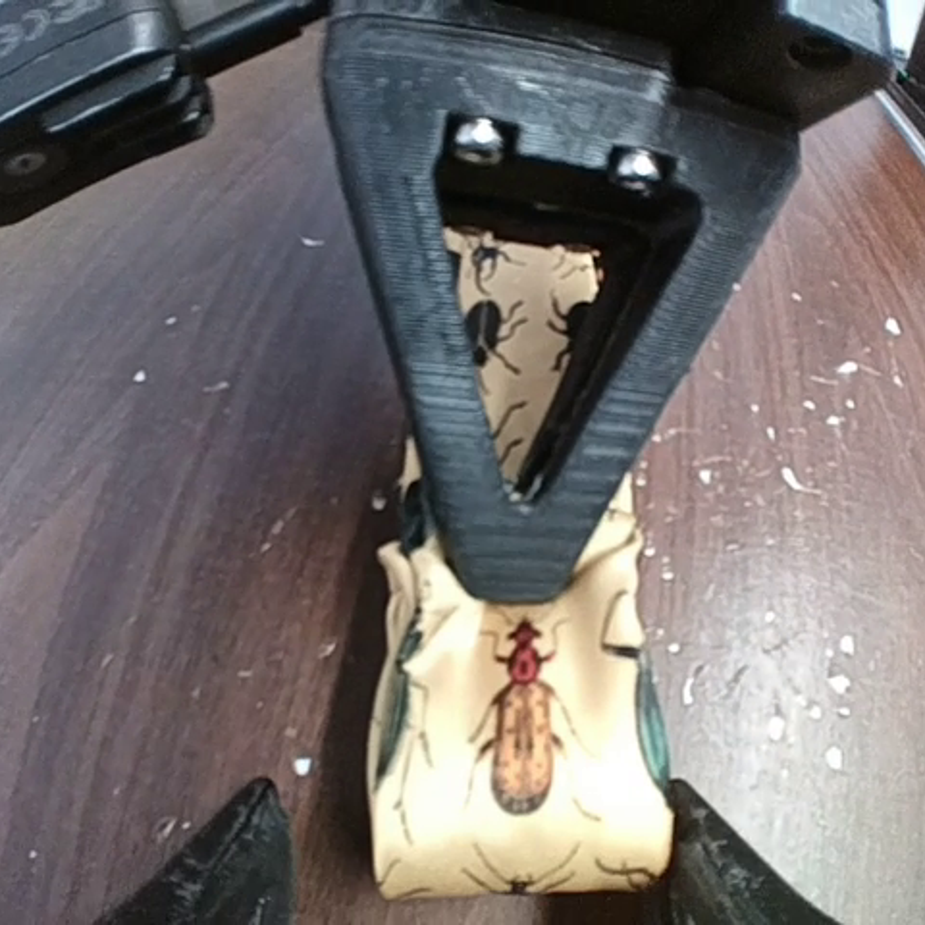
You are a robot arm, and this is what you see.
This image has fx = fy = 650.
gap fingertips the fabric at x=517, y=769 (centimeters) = 2.4
